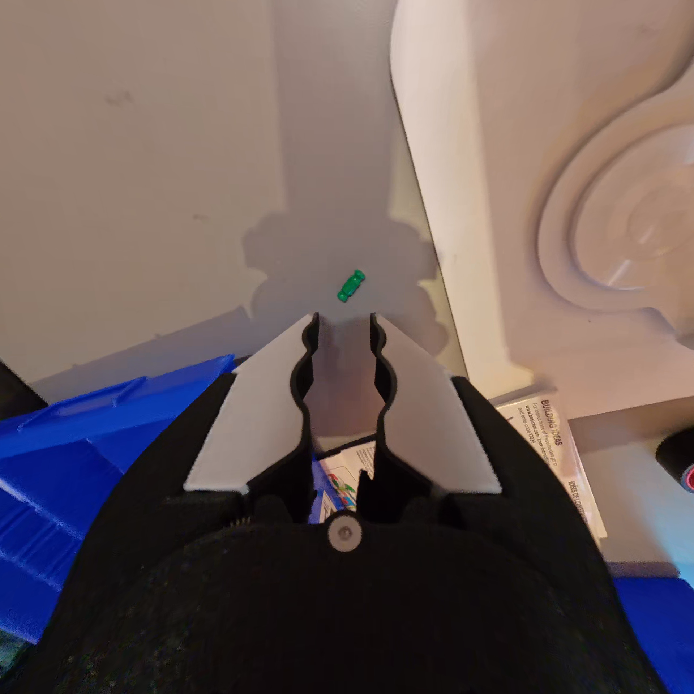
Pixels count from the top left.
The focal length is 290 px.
Question: Quick one: how much further out is the spot at pixel (458, 23) than the spot at pixel (501, 432)? Use millimeters. Reply in plain English.
Answer: 28 millimeters.

Question: In this image, which is closer: the spot at pixel (675, 407) or the spot at pixel (380, 211)? Reply in plain English.
Answer: Looks like the spot at pixel (380, 211).

Question: Need to know how much deeper the spot at pixel (549, 431) is than the spot at pixel (621, 176). Use millimeters. Reply in plain English.
Answer: About 66 millimeters.

Question: What is the distance between the camera and the spot at pixel (693, 550)? Use millimeters. Reply in plain English.
Answer: Approximately 241 millimeters.

Question: need distance the spot at pixel (549, 431) to the spot at pixel (621, 176)
Use millimeters. Reply in plain English.
Answer: approx 137 millimeters

